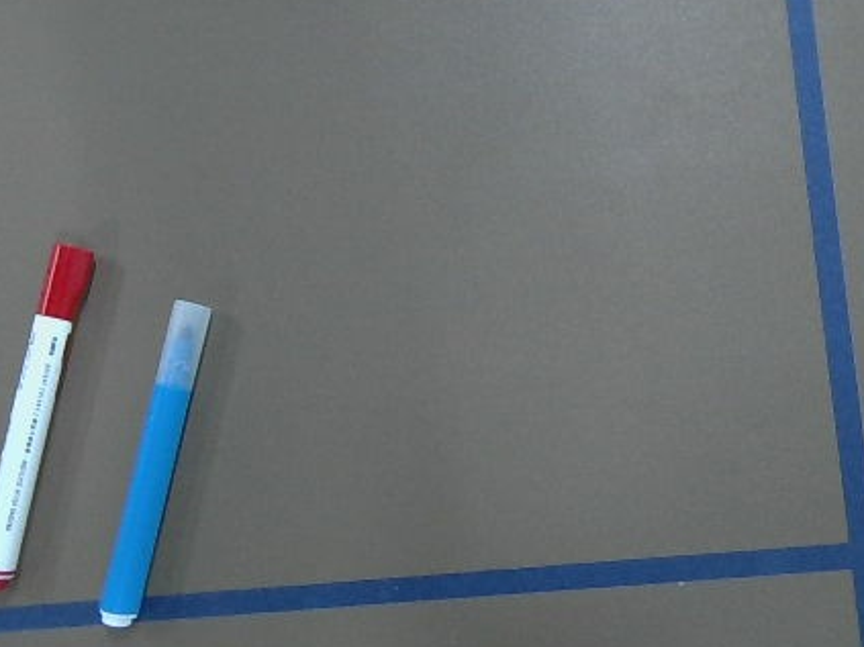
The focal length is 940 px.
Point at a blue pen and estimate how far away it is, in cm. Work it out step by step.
Location: (186, 333)
Edges: (115, 625), (194, 304)
Apparent size = √((194 - 115)² + (625 - 304)²) = 331 px
Actual size ≈ 13.2 cm
Depth = focal length · actual size / apparent size = 940 · 13.2 / 331 = 37.5 cm
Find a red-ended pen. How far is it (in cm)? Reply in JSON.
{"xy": [68, 276], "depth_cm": 39.0}
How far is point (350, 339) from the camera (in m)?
0.39
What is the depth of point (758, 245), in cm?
37.3
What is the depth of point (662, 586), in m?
0.37
